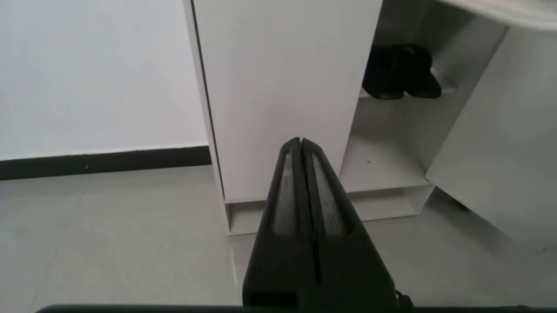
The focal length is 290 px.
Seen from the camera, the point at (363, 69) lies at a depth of 45.8 centimetres.
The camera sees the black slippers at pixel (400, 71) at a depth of 62.8 centimetres.
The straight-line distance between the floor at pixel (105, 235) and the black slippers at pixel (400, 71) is 83.5 centimetres.
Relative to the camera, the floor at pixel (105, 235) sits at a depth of 75.3 centimetres.
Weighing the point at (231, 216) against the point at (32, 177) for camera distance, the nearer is the point at (231, 216).
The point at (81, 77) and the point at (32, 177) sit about 41.0 centimetres from each other.
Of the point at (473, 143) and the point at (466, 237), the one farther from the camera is the point at (466, 237).
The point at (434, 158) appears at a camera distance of 70.3 centimetres.
